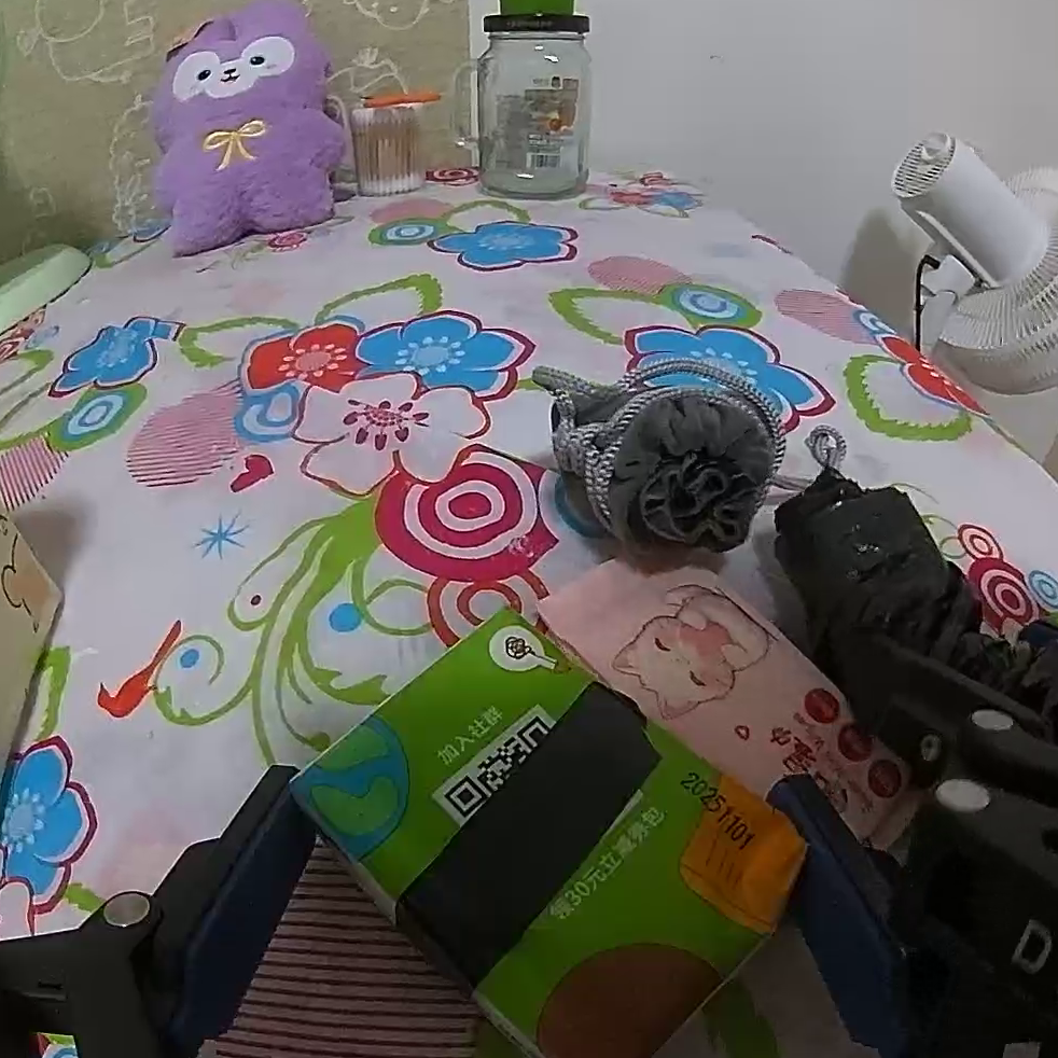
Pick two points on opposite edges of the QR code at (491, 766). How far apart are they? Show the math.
Real size ≈ 2.3 cm
Opposite edges: (447, 811), (546, 712)
Size in pixels = √((546 − 447)² + (811 − 712)²) = 140 px
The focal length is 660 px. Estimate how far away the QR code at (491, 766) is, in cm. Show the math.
Depth = focal length × real size ÷ size in pixels = 660 × 2.3 ÷ 140 = 10.8 cm
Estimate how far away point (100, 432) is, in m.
0.219
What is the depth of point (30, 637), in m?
0.141
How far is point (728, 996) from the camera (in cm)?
10.1
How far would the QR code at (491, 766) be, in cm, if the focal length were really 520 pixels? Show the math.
Depth = focal length × real size ÷ size in pixels = 520 × 2.3 ÷ 140 = 8.5 cm
